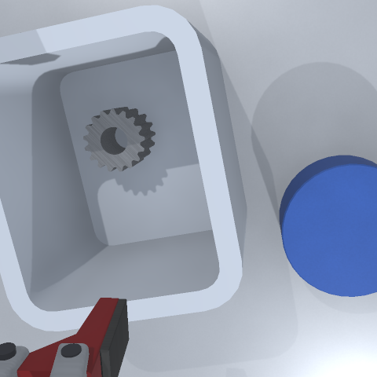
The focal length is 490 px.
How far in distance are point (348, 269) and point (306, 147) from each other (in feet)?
0.188

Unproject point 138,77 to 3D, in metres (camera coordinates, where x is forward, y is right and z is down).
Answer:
(0.221, -0.022, -0.050)

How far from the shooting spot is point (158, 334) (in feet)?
0.818

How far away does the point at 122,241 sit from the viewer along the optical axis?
238 millimetres

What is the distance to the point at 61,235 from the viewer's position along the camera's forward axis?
20.4cm

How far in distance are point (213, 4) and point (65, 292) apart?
0.444 ft

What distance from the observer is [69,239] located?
0.690ft

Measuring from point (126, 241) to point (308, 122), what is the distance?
0.103 m

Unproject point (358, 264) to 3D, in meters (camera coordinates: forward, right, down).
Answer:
(0.201, 0.071, 0.032)

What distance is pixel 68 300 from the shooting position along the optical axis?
0.178 m

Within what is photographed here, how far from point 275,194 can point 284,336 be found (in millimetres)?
73

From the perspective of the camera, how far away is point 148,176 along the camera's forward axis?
0.230 metres

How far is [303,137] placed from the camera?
8.62 inches

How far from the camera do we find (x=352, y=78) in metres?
0.211
